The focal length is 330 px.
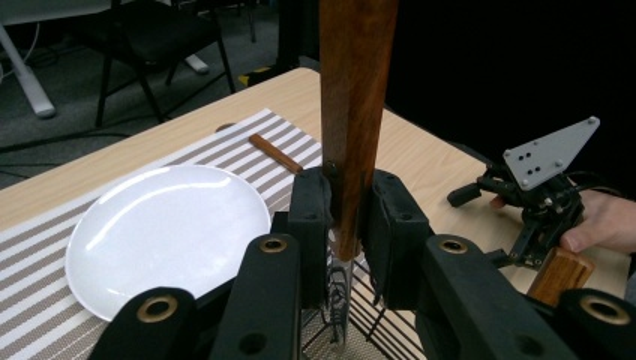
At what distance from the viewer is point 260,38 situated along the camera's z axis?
209.7cm

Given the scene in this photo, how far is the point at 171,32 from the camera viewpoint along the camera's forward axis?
45.40 inches

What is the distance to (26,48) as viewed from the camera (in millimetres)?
1742

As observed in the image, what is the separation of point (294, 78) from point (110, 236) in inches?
16.44

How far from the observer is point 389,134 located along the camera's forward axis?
0.530 metres

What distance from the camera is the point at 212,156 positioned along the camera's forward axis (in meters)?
0.450

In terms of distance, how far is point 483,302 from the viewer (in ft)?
0.180

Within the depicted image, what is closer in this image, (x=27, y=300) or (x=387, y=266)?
(x=387, y=266)

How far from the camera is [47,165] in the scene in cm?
122.0

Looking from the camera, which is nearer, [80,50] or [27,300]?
[27,300]

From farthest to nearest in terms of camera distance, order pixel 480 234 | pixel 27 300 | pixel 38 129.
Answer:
pixel 38 129
pixel 480 234
pixel 27 300

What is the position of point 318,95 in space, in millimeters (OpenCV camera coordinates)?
(4, -153, 590)

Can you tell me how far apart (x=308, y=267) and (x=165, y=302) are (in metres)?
0.031

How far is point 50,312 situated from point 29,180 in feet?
0.625

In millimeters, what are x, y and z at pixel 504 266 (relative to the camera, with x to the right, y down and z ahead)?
(199, 92, 340)

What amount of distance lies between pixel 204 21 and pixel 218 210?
1.125 m

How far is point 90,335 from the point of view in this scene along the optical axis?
280 mm
